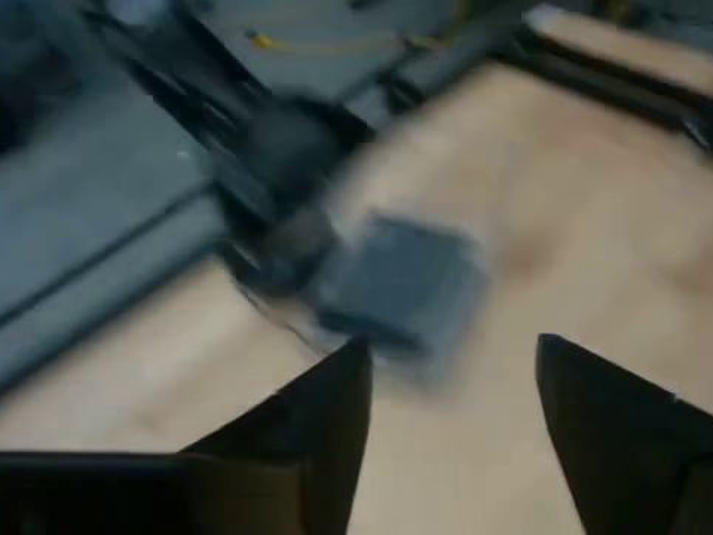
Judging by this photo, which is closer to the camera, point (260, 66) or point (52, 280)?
point (52, 280)

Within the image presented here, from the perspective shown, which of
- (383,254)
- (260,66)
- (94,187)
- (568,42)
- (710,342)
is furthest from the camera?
(260,66)

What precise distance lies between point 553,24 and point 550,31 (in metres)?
0.023

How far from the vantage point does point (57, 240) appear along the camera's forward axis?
82.51 inches

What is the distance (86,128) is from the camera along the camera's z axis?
2.611 metres

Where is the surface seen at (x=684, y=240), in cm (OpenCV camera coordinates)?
(34.1, -2.9, 47.2)

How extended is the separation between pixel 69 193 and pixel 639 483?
2.621 m

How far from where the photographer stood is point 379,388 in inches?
17.30

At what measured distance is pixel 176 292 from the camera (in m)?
0.558

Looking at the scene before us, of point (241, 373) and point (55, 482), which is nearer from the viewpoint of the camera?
point (55, 482)

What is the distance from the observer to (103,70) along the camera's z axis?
2.980 m

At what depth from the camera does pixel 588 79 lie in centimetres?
64.2

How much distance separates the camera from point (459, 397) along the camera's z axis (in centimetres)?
41.9

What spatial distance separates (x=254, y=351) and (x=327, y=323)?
79 mm

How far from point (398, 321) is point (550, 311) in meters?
0.147

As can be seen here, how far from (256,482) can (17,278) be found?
7.710 ft

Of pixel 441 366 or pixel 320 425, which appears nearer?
pixel 320 425

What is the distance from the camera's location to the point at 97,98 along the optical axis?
2.780 m

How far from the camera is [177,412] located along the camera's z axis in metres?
0.465

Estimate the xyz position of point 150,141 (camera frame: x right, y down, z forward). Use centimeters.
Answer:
(-99.7, -61.1, 242.6)

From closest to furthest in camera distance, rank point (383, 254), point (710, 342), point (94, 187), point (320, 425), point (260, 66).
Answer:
point (320, 425) < point (710, 342) < point (383, 254) < point (94, 187) < point (260, 66)

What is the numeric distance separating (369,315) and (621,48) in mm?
565

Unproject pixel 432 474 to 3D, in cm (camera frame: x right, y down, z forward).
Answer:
(6.3, 16.9, 38.5)
